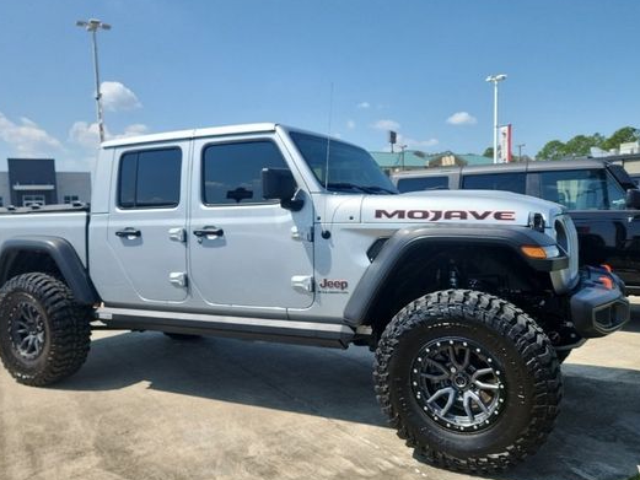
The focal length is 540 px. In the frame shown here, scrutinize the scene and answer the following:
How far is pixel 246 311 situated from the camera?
145 inches

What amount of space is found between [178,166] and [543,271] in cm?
263

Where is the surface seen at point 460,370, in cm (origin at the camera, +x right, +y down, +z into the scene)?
(76, 70, 290)

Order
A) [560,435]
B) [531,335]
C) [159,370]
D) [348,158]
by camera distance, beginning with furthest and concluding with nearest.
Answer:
[159,370] > [348,158] > [560,435] > [531,335]

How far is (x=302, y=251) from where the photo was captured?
3.43 meters

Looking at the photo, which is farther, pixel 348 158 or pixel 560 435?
pixel 348 158

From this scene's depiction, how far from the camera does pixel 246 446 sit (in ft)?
10.6

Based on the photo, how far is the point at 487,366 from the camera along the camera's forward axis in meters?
2.88

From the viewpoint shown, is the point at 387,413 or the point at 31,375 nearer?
the point at 387,413

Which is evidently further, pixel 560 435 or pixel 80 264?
pixel 80 264

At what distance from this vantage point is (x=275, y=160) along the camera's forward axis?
3636 mm

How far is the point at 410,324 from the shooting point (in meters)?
2.95

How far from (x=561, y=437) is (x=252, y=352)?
3.02 m

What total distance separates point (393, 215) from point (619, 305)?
1.43 meters

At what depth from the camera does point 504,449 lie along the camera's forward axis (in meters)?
2.74

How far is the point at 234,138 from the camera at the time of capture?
12.5ft

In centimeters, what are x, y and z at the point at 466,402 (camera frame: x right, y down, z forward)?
(79, 87, 289)

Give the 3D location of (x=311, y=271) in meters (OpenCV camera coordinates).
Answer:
(-0.05, 0.20, 3.41)

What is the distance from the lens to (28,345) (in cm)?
449

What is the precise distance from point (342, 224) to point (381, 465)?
1412mm

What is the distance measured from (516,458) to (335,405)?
1472 mm

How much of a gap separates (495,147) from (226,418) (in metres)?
27.6

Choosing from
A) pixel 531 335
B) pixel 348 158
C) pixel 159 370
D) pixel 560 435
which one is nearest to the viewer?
pixel 531 335
